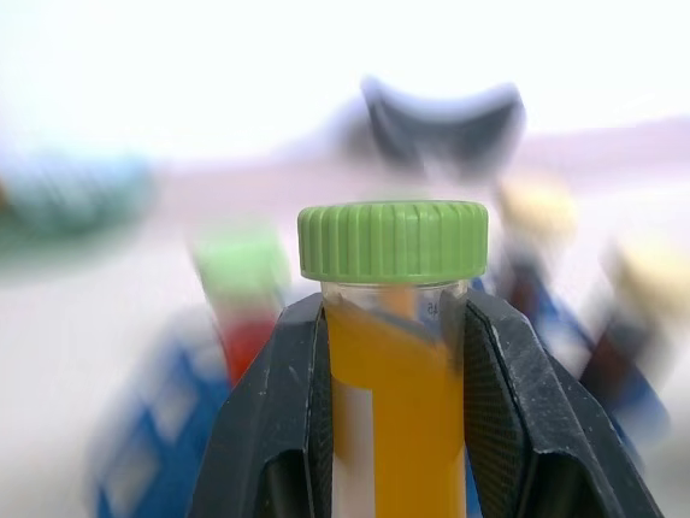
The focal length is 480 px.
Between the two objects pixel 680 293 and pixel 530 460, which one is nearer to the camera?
pixel 530 460

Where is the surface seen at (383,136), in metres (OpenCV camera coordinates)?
(0.042, -0.134, 0.525)

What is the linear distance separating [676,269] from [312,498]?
0.176 m

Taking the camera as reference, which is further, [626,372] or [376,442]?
[626,372]

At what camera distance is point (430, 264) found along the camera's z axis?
0.234 feet

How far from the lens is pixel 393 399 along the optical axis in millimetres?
79

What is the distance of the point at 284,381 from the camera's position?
67 millimetres

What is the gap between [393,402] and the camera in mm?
79

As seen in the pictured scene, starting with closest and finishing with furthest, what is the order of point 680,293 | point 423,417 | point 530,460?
1. point 530,460
2. point 423,417
3. point 680,293

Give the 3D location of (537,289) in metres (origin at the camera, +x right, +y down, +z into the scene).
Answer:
(0.097, 0.016, 0.241)

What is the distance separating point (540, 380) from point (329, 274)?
0.035m

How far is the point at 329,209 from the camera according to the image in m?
0.077

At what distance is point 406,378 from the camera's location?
0.256 ft

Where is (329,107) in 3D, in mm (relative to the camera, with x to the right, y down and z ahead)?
(-19, -187, 592)

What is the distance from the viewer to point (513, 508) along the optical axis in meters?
0.062

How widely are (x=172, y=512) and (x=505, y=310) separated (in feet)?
0.513

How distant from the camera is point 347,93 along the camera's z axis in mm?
589

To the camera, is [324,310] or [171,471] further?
[171,471]

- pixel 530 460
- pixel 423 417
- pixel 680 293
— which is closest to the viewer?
pixel 530 460

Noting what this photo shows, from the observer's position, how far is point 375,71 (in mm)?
585

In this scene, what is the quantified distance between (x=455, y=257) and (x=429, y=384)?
0.022 m

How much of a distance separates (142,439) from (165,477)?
0.080 feet

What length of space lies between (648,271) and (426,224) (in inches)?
5.71
